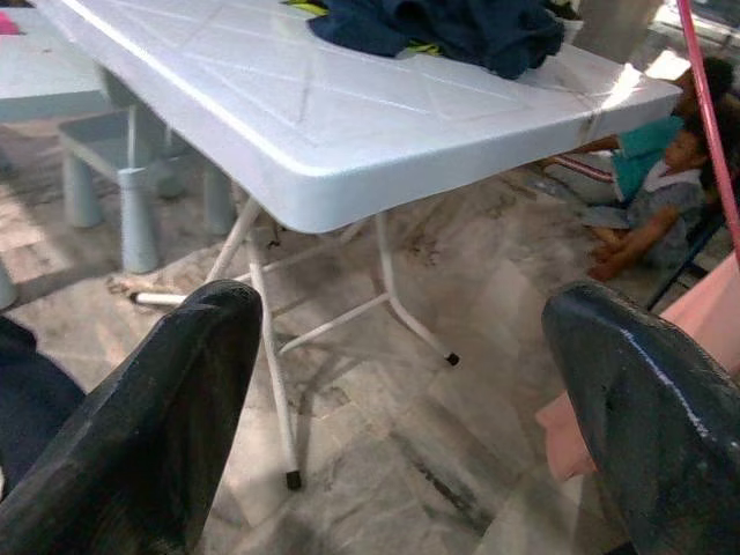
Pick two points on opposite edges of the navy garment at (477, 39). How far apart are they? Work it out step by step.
Physical size ≈ 30.0 cm
Endpoints: (325, 39), (562, 39)
Size in the image = 562 − 325 = 237 px
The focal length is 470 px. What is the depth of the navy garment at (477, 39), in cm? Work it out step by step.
Distance = focal length × physical size ÷ size in the image = 470 × 30.0 ÷ 237 = 59.5 cm
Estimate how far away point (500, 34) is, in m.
0.565
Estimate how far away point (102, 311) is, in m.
1.045
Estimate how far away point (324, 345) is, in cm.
112.5
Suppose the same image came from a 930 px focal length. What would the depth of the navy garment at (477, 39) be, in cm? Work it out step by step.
Distance = focal length × physical size ÷ size in the image = 930 × 30.0 ÷ 237 = 117.7 cm
